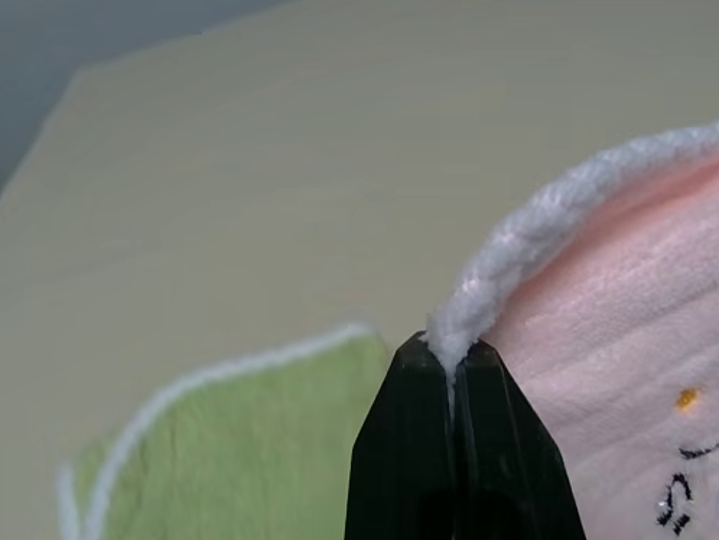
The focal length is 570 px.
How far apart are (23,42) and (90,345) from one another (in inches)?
46.14

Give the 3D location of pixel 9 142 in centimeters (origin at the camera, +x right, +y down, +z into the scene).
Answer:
(-83.3, -30.2, 139.7)

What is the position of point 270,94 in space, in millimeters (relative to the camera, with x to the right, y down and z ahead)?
(-94, -184, 613)

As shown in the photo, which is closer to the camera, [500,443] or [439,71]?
[500,443]

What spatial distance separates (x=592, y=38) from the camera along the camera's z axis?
0.51m

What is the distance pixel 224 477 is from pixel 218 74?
0.62 meters

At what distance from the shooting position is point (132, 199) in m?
0.51

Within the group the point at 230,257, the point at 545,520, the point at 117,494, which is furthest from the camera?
the point at 230,257

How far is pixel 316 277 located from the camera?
13.84 inches

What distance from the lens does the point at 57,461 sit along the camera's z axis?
293 mm

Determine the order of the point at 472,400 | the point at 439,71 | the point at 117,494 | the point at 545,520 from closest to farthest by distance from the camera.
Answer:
the point at 545,520 → the point at 472,400 → the point at 117,494 → the point at 439,71

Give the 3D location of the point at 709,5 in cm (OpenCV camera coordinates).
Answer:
(30.9, -23.4, 49.5)

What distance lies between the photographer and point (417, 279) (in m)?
0.32

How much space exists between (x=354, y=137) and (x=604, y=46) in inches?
9.05

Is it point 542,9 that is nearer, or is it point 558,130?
point 558,130

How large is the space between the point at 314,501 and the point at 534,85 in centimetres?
39.3

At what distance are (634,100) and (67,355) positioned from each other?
0.42 m

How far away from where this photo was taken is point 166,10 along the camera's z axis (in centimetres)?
120.1

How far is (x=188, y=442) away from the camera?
0.717 feet

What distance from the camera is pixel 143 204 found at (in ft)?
1.63

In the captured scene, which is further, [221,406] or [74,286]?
[74,286]

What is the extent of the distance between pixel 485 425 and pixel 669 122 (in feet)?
1.21

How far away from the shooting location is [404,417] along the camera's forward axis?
0.09 m
